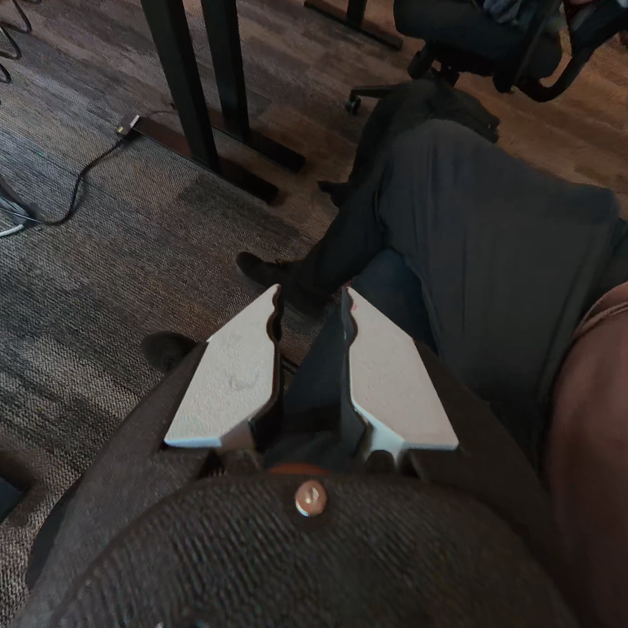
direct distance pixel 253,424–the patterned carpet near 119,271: 92.3 cm
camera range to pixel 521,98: 137.8 cm
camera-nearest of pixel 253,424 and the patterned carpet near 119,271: pixel 253,424
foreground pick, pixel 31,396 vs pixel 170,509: pixel 170,509
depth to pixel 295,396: 22.7 cm
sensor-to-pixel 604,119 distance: 140.8 cm
